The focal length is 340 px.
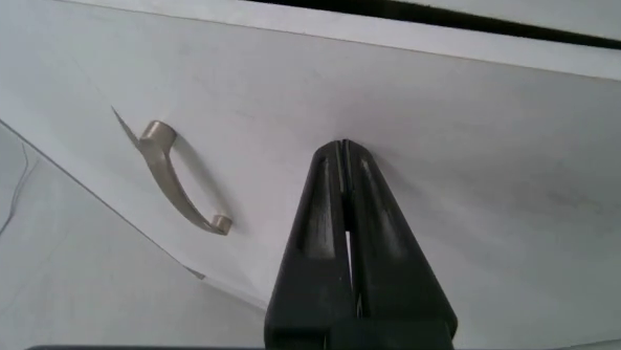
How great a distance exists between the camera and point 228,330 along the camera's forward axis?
0.85 m

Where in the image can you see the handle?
[178, 188]

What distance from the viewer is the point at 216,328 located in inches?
33.70

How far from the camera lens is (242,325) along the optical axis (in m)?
0.86

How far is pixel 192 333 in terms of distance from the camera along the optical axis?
850mm
